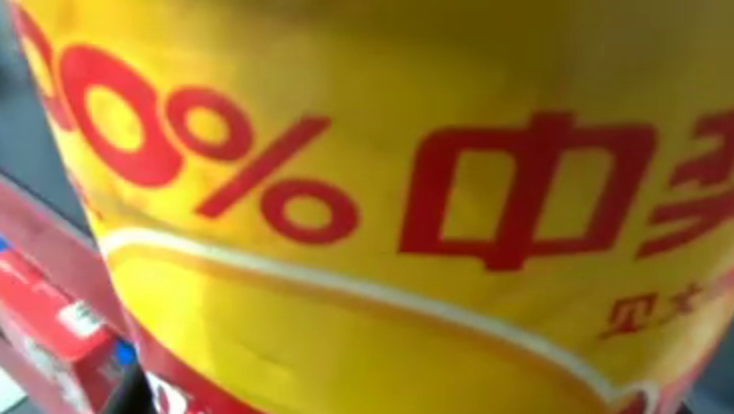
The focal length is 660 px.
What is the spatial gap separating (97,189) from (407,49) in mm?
27

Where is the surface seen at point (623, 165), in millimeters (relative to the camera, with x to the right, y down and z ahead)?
(15, -2, 40)

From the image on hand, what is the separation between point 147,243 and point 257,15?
2.1 cm

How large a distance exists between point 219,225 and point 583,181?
0.023 metres

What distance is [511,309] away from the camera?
0.149ft

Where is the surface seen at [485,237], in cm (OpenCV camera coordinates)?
(0.7, 0.2, 4.2)

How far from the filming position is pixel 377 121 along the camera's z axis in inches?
1.48

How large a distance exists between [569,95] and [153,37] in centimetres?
2.4

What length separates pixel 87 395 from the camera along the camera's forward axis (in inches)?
25.70

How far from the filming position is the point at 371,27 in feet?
0.113

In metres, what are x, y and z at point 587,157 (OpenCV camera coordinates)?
(0.013, -0.003, 0.039)

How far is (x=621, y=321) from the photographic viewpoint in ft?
0.158

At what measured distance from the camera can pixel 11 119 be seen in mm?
505

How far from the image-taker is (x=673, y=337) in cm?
5.2

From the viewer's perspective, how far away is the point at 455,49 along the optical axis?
0.035m

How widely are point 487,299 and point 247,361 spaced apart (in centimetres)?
1.9

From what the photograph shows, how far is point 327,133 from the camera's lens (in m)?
0.038

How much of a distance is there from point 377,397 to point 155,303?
0.019 m
